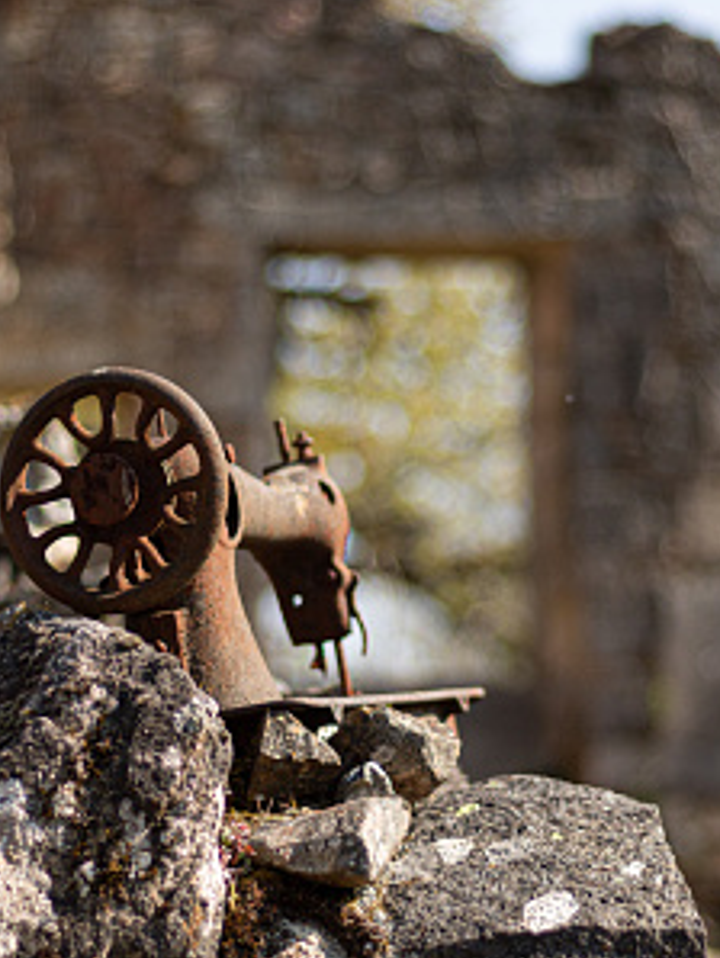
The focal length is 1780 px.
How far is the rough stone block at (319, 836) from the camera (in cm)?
215.6
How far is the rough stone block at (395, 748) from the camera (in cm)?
245.5
